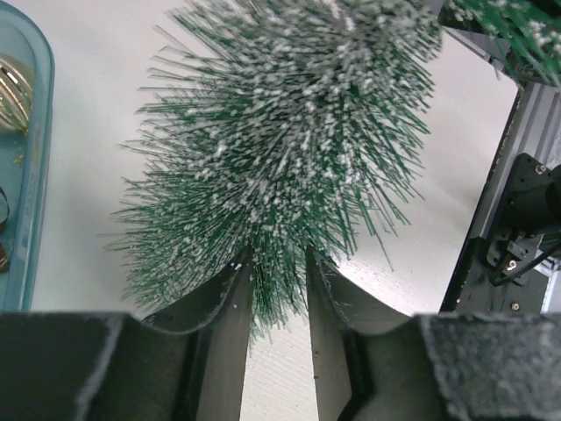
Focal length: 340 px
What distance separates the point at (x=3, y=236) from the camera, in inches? roughly 13.1 in
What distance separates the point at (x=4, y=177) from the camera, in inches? roughly 13.7 in
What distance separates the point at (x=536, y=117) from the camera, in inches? roughly 21.7 in
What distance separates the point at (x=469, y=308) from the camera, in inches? roughly 17.1 in
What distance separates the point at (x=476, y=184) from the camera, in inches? roughly 19.3 in
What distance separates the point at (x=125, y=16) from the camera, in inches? roughly 16.9 in
